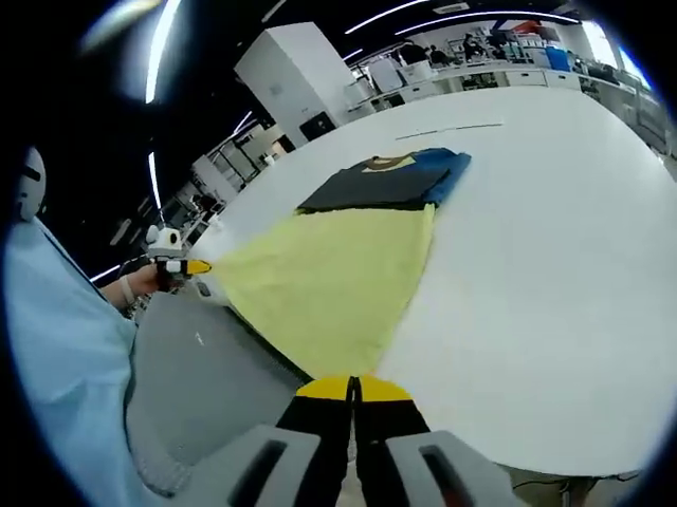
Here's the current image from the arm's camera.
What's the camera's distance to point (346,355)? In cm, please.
19.6
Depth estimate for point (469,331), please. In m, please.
0.152
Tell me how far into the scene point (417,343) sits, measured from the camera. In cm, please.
17.0
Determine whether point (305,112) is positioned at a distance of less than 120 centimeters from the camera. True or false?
false
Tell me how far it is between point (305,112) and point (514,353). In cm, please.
319.7
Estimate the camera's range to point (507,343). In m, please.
0.127
